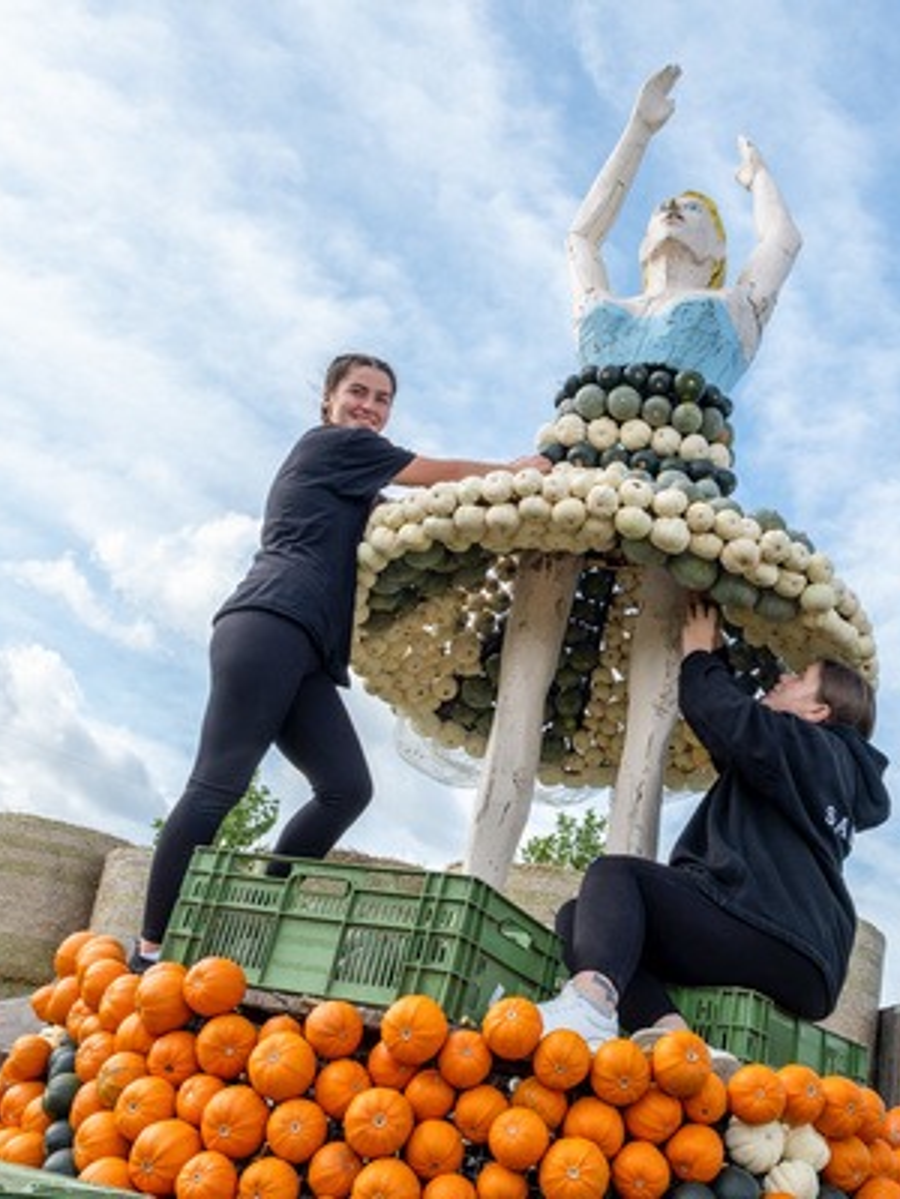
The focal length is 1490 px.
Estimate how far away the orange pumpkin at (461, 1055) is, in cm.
238.3
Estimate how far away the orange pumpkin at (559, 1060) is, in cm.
237.9
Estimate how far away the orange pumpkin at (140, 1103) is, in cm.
246.1
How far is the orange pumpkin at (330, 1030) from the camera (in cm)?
245.1
